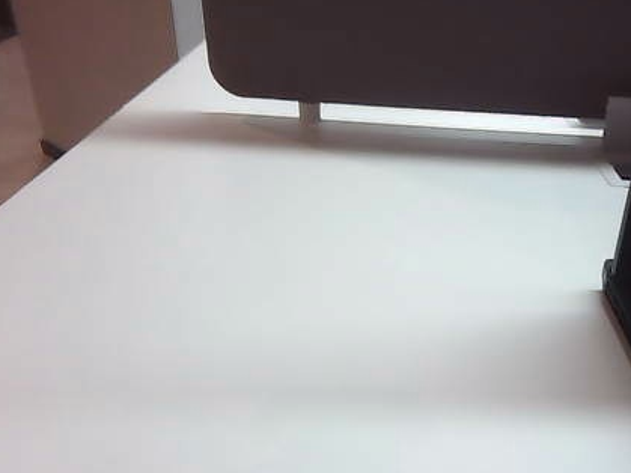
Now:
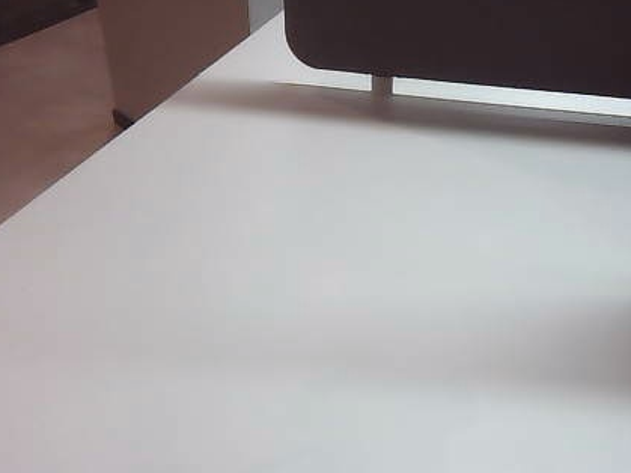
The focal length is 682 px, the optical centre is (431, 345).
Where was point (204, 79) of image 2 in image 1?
[130, 110]
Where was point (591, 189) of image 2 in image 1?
[517, 207]
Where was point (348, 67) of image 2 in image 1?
[274, 94]
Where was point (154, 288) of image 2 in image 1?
[81, 332]
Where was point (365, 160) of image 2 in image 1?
[295, 188]
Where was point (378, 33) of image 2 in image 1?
[303, 61]
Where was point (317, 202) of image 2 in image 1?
[247, 234]
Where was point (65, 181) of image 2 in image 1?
out of view
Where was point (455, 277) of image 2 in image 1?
[387, 303]
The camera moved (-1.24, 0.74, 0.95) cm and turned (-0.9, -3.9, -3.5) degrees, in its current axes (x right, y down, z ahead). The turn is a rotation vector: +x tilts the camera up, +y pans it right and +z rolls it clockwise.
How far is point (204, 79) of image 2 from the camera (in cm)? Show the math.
Match in image 1: (130, 110)
Lens distortion: small
Without the rotation = (130, 110) rotated by (0.9, 3.9, 3.5) degrees = (197, 88)
Disparity in y = 88 - 79 = 9 px, too small to triangulate
Depth ≈ 74.9 cm
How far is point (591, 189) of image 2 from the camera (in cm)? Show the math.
Match in image 1: (517, 207)
Lens distortion: small
Without the rotation = (517, 207) rotated by (0.9, 3.9, 3.5) degrees = (574, 201)
Disparity in x = 574 - 591 = -17 px
Pixels from centre = 574 - 431 = 143 px
Depth = (focal length · move right - pixels from centre · move ahead) / disparity = (682 · (-1.24) - 143 · 0.95) / (-17) = (-845.68 - 135.85) / (-17) = -981.53 / (-17) = 57.7 cm
